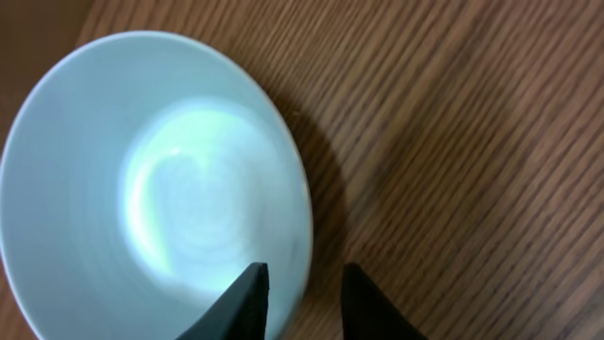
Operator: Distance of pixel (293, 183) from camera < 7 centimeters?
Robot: No.
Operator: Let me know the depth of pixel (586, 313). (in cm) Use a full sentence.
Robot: Pixel (586, 313) has a depth from the camera of 10.6 centimeters.
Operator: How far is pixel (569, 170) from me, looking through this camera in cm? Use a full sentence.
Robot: Pixel (569, 170) lies at roughly 10.7 centimeters from the camera.
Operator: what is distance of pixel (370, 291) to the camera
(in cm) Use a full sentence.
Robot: From the viewpoint of this photo, pixel (370, 291) is 7.2 centimeters away.
